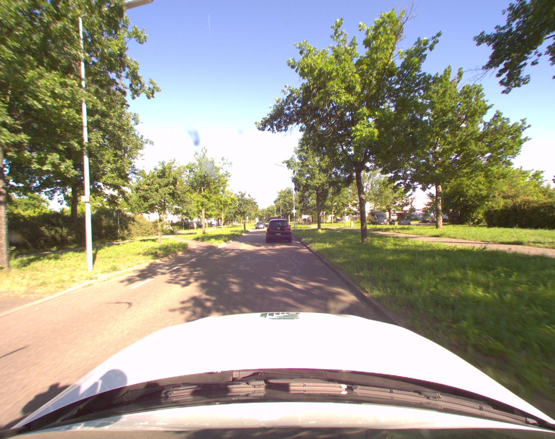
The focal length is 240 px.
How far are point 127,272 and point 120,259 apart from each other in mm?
2303

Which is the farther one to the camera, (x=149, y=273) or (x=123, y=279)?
(x=149, y=273)

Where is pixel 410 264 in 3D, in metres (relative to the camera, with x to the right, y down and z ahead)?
(3.58, 1.20, 6.58)

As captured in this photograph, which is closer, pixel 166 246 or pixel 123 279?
pixel 123 279

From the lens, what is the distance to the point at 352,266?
22.4ft

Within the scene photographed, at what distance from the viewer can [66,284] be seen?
6545 mm

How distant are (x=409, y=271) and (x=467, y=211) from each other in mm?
27972

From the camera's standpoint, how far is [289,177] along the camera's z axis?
2477 centimetres

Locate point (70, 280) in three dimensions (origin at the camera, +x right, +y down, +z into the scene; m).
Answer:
(-5.76, 1.69, 6.75)

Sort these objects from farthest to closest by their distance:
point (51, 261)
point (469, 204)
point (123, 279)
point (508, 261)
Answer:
point (469, 204), point (51, 261), point (123, 279), point (508, 261)

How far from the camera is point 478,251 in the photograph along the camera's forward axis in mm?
7424

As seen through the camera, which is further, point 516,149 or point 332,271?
point 516,149

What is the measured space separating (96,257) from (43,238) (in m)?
8.71

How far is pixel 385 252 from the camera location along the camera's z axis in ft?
29.3

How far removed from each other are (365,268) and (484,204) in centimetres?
2884

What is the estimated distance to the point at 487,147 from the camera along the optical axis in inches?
560

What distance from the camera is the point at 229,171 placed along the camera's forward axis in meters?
27.4

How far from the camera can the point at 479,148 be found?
46.6 ft

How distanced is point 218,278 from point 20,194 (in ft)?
53.2

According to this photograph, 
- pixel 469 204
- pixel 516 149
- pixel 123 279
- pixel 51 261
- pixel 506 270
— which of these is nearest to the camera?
pixel 506 270

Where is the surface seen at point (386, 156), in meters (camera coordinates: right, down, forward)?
(4.73, -2.69, 10.60)

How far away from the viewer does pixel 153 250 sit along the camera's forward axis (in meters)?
13.2

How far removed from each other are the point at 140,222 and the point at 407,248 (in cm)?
2788
